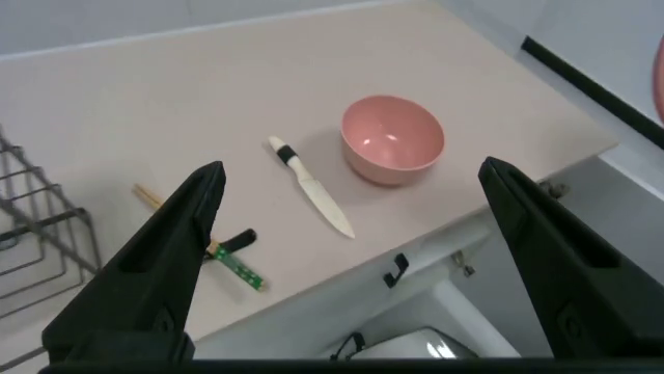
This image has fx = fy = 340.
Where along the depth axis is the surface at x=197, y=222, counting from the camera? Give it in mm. 100 mm.
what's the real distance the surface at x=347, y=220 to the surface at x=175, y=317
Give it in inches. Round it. 15 in.
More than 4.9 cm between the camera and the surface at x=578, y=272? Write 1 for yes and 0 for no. 1
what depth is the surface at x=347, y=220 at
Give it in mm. 457 mm.
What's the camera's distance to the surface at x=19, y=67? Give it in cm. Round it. 58 cm.
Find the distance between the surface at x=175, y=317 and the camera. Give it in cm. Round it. 9 cm.
